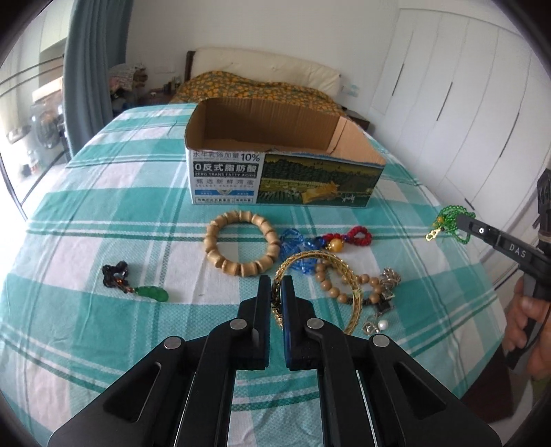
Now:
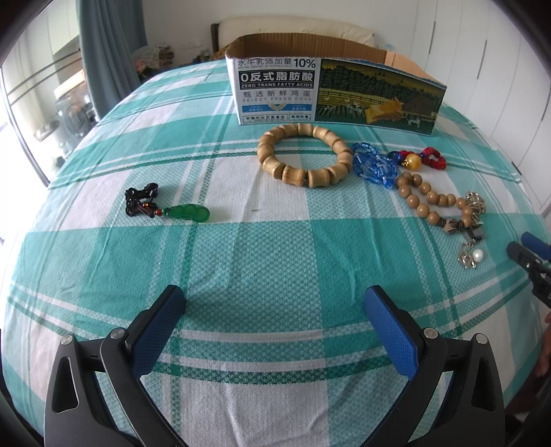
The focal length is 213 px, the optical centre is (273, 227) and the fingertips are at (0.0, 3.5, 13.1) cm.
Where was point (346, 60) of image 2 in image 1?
[288, 153]
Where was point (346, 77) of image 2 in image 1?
[286, 168]
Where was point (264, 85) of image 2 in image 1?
[214, 174]
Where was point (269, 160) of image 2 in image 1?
[212, 254]
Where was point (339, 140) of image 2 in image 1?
[271, 231]
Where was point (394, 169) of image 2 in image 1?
[314, 258]
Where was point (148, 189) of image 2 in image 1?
[120, 267]
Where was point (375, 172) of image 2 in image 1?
[297, 261]
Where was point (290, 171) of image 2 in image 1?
[227, 265]
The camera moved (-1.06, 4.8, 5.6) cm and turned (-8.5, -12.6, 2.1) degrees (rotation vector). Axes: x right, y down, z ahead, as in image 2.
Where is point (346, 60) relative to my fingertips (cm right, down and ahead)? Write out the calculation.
Match in image 1: (288, 153)
Lens distortion: too large to triangulate
Depth ≈ 15.4 cm
Right of the camera ≈ 7.3 cm
Down from the camera ≈ -16.7 cm
From the fingertips = (right, down, depth) - fingertips = (7.3, -16.7, 15.4) - (0.0, 3.5, 13.1) = (7.3, -20.2, 2.3) cm
Between the fingers? no
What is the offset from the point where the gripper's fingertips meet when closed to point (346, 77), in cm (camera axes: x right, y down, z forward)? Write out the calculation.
Match in image 1: (286, 168)
Lens distortion: too large to triangulate
Depth ≈ 17.1 cm
Right of the camera ≈ 7.6 cm
Down from the camera ≈ -15.7 cm
From the fingertips = (right, down, depth) - fingertips = (7.6, -15.7, 17.1) - (0.0, 3.5, 13.1) = (7.6, -19.2, 4.0) cm
Between the fingers? no
